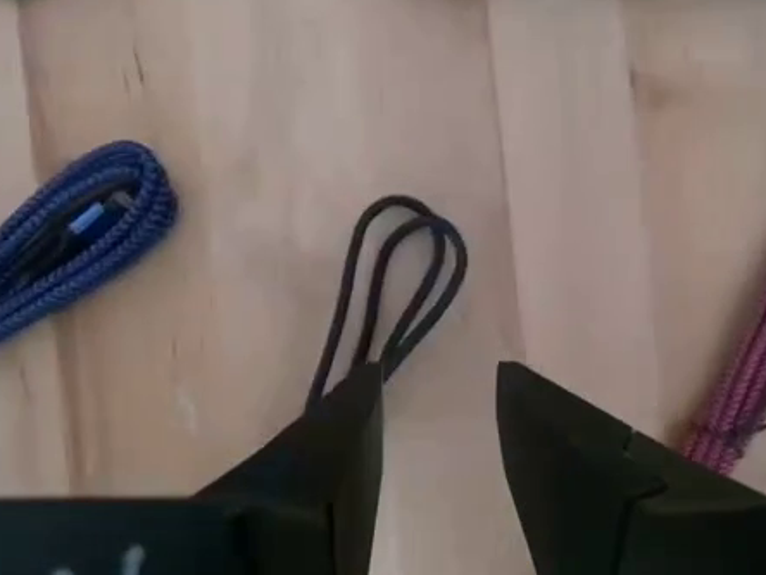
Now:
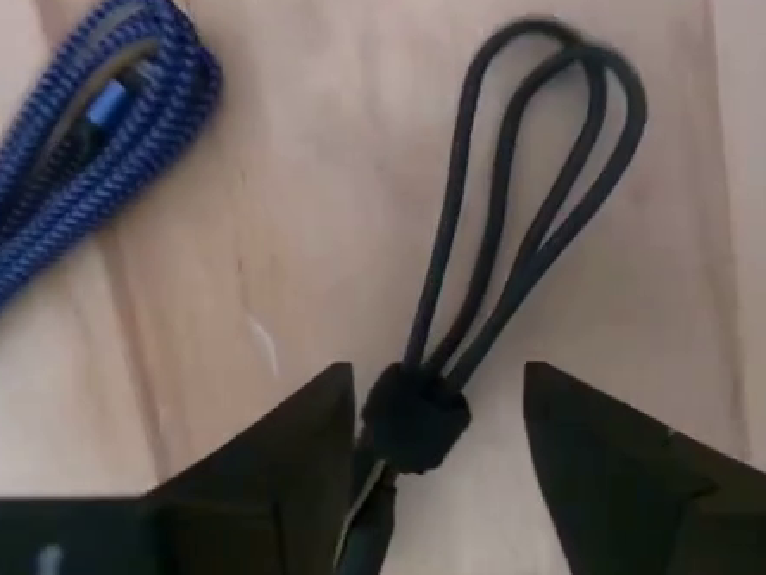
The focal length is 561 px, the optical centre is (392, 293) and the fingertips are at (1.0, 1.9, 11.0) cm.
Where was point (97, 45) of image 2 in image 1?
[88, 177]
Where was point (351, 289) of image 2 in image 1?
[260, 368]
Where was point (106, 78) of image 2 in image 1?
[90, 200]
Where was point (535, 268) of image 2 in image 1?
[398, 356]
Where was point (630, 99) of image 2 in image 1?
[458, 253]
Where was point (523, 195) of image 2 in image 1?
[388, 311]
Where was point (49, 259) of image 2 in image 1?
[13, 332]
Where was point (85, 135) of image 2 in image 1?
[63, 239]
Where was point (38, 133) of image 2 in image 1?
[25, 235]
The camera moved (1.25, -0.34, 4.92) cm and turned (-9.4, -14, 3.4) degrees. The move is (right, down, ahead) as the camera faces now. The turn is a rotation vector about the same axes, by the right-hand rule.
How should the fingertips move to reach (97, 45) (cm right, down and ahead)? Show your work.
Match in image 1: (88, 177)
Lens distortion: small
With the camera's turn undone = (88, 177) rotated by (9.4, 14, -3.4) degrees = (230, 107)
Disparity in x = 230 − 97 = 133 px
Pixels from centre = 230 − 392 = -162 px
Depth = (focal length × move right − pixels from centre × move ahead) / disparity = (561 × 1.25 − (-162) × 4.92) / 133 = (701.25 − (-797.04)) / 133 = 1498.29 / 133 = 11.3 cm
Right of the camera = (x − centre x) × depth / focal length = (97 − 392) × 11.3 / 561 = -5.9 cm
Down from the camera = (y − centre y) × depth / focal length = (45 − 293) × 11.3 / 561 = -5.0 cm
From the fingertips = (right, down, depth) − fingertips = (-5.9, -5.0, 11.3) − (1.0, 1.9, 11.0) = (-6.9, -6.9, 0.3) cm
Between the fingers? no
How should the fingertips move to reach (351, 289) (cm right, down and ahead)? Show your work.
Match in image 1: (260, 368)
Lens distortion: small
With the camera's turn undone = (260, 368) rotated by (9.4, 14, -3.4) degrees = (402, 278)
Disparity in x = 402 − 351 = 51 px
Pixels from centre = 402 − 392 = 10 px
Depth = (focal length × move right − pixels from centre × move ahead) / disparity = (561 × 1.25 − 10 × 4.92) / 51 = (701.25 − 49.2) / 51 = 652.05 / 51 = 12.8 cm
Right of the camera = (x − centre x) × depth / focal length = (351 − 392) × 12.8 / 561 = -0.9 cm
Down from the camera = (y − centre y) × depth / focal length = (289 − 293) × 12.8 / 561 = -0.1 cm
From the fingertips = (right, down, depth) − fingertips = (-0.9, -0.1, 12.8) − (1.0, 1.9, 11.0) = (-1.9, -2.0, 1.8) cm
Between the fingers? no
